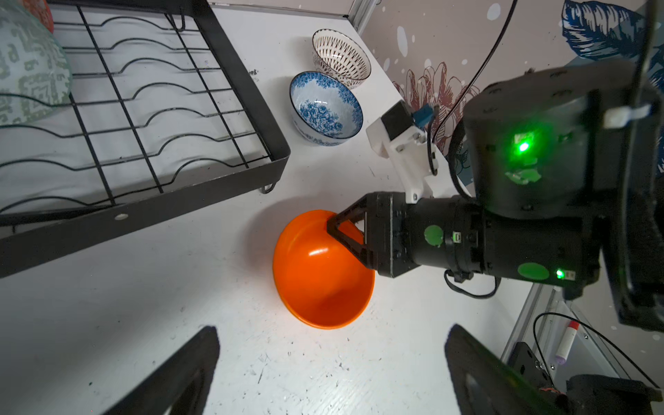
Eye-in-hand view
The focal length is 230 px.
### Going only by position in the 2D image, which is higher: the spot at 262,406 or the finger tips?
the finger tips

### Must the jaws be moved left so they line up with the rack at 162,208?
yes

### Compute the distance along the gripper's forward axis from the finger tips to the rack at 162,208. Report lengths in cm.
~12 cm

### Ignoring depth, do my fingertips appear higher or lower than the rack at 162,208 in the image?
lower

